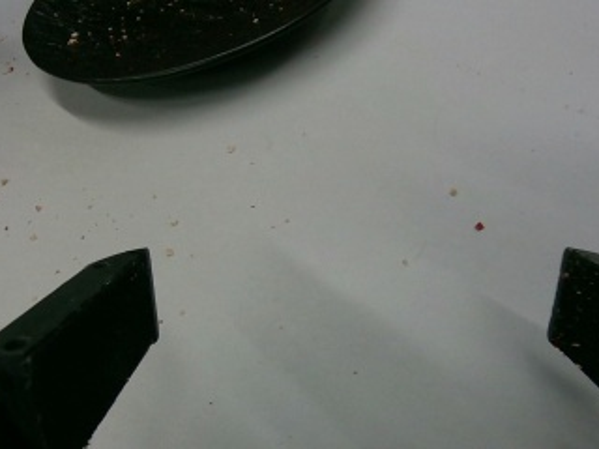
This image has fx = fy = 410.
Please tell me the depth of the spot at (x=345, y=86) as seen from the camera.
Approx. 17.9 centimetres.
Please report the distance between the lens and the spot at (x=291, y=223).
Approx. 14.5 centimetres.
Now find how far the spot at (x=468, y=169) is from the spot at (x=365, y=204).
Approx. 3.8 centimetres.
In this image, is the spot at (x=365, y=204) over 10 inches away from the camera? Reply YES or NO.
NO.
